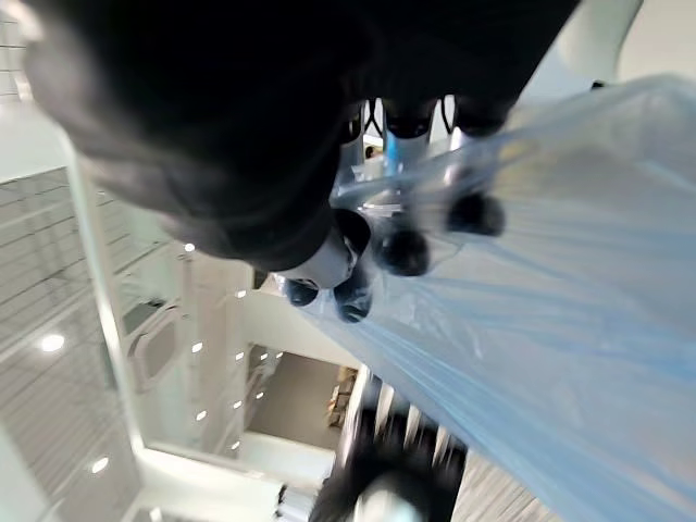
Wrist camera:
(1) Checking: how far is pixel [397, 158] from my camera right now in centimeters? Number only.
Solution: 12.2
(2) What's the range from the camera to pixel [34, 32] in centimeters? Number only.
Solution: 4.1
(3) Depth to pixel [303, 182], please. Give it in centimeters. Number only.
Solution: 6.2
(4) What's the distance to pixel [520, 390] from the camera position in centimeters? Number only.
Solution: 14.9
(5) Find the distance between pixel [397, 158] and pixel [520, 390]. Give it in centimeters. Number only.
Solution: 11.2
(6) does pixel [597, 226] sit closer to the lens than pixel [117, 168] does
Return a boolean.
Solution: false
